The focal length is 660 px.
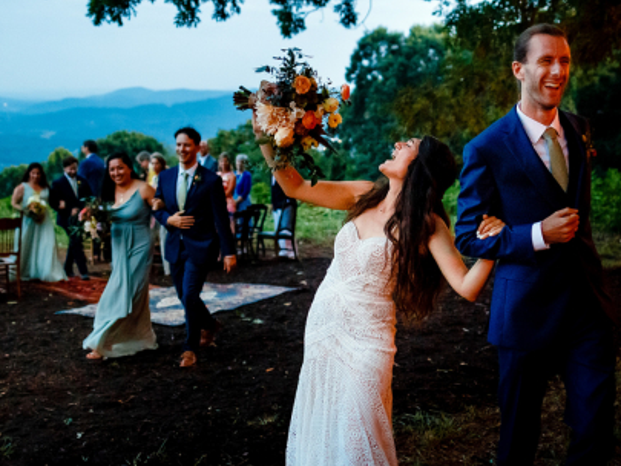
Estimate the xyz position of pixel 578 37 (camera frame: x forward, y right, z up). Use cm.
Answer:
(957, 402, 294)

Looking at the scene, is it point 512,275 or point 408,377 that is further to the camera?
point 408,377

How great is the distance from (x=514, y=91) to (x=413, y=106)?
2.00m

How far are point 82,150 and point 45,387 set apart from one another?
241 inches

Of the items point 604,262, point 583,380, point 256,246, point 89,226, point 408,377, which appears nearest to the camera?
point 583,380

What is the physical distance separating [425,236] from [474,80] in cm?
1032

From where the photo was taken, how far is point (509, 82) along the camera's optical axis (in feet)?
39.0

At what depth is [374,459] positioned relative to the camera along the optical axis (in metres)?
2.82

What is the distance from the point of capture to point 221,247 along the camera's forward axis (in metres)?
6.40

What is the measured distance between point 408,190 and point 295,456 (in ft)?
4.44

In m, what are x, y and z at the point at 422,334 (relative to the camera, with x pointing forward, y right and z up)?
(7.28, 1.25, -1.14)

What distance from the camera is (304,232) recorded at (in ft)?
54.9

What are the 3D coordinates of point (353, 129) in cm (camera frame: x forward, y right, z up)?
(3724, 246, 580)

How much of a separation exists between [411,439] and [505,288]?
206cm

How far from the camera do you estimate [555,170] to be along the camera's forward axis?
2629mm

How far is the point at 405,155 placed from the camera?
3.01 metres

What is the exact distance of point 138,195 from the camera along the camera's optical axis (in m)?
6.67

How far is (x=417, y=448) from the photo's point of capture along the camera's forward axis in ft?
13.8

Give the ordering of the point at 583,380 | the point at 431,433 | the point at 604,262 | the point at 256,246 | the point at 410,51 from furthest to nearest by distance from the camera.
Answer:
the point at 410,51
the point at 256,246
the point at 604,262
the point at 431,433
the point at 583,380

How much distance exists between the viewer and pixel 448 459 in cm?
403

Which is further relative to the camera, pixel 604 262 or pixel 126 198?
pixel 604 262

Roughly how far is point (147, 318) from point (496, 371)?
3532mm

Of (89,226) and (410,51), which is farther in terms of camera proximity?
(410,51)
